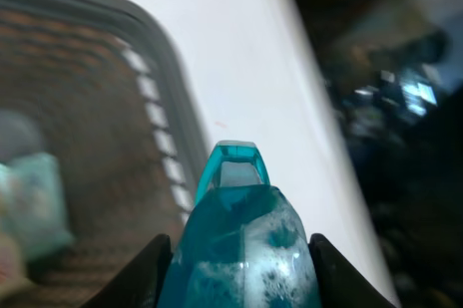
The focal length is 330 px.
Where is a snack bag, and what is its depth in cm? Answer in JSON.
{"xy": [28, 181], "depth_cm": 41.5}
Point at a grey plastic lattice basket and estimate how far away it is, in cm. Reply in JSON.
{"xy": [33, 47], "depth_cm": 31.0}
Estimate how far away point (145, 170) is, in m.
0.388
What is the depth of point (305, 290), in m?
0.067
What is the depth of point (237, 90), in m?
0.624
